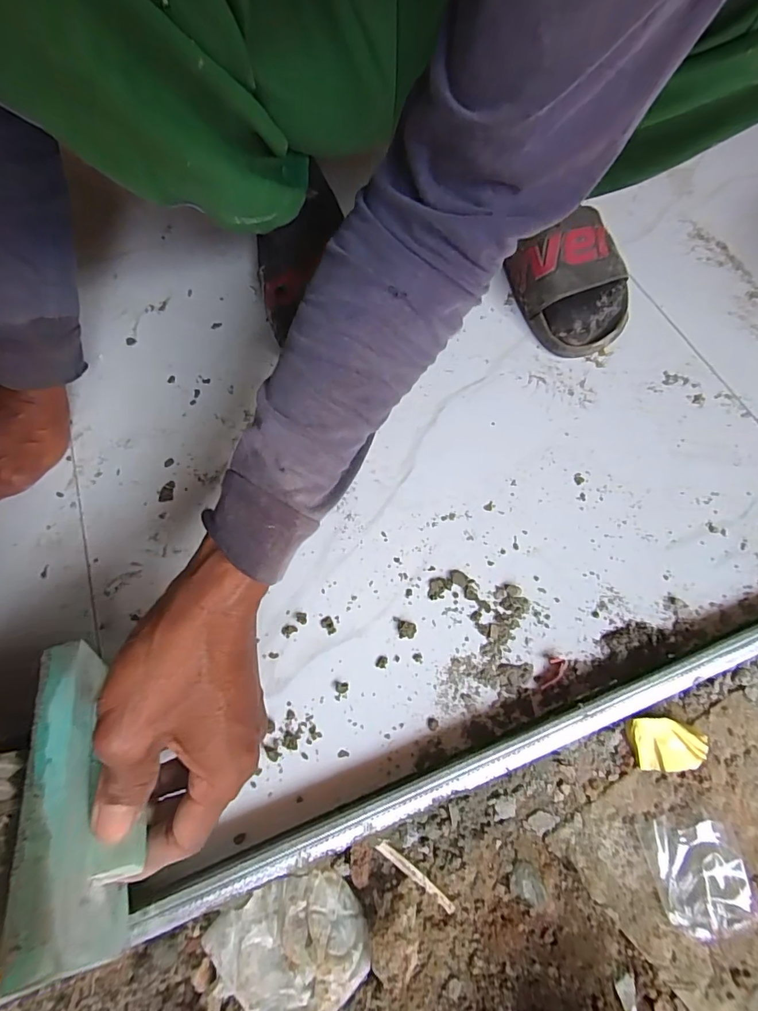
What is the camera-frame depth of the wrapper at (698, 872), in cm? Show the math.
Edge pixels: (672, 816), (715, 942)
Real size across the view ~ 9.3 cm
Size in the image = sqrt((715 - 672)**2 + (942 - 816)**2) = 133 px
Focal length ~ 460 px
Depth = focal length * real size / size in the image = 460 * 9.3 / 133 = 32.2 cm
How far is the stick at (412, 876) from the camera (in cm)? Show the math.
Edge pixels: (378, 843), (455, 911)
Real size across the view ~ 7.2 cm
Size in the image = sqrt((455 - 378)**2 + (911 - 843)**2) = 103 px
Depth = focal length * real size / size in the image = 460 * 7.2 / 103 = 32.2 cm
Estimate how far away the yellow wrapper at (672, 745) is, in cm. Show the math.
Edge pixels: (630, 745), (708, 745)
Real size across the view ~ 6.1 cm
Size in the image = 708 - 630 = 78 px
Depth = focal length * real size / size in the image = 460 * 6.1 / 78 = 36.0 cm
